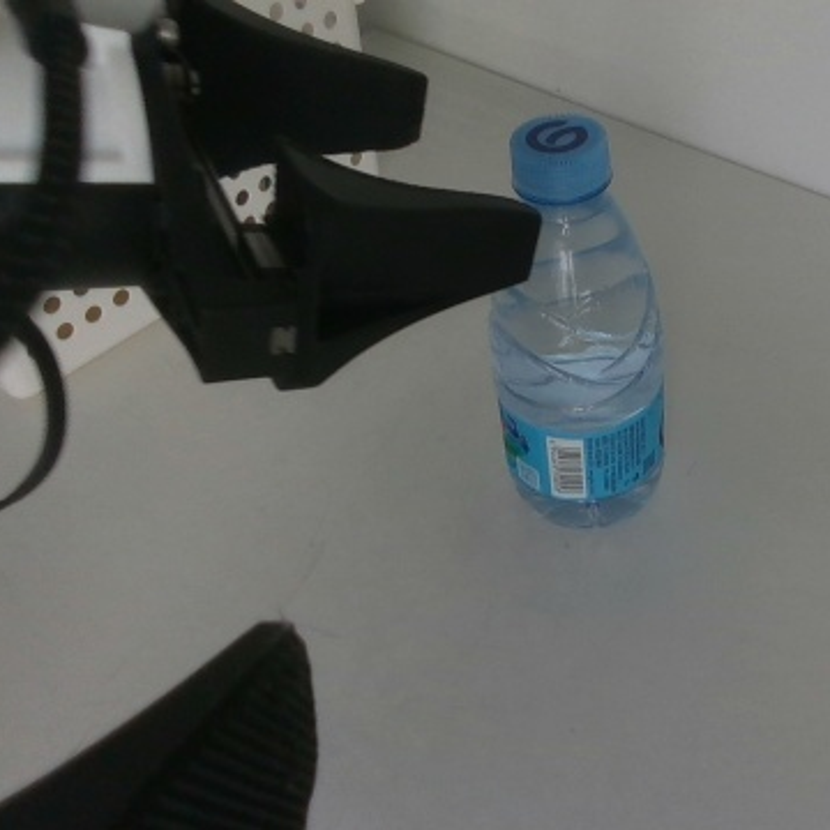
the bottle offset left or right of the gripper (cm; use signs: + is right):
-0.5
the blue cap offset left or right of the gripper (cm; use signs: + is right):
-1.0
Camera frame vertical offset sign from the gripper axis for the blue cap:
up
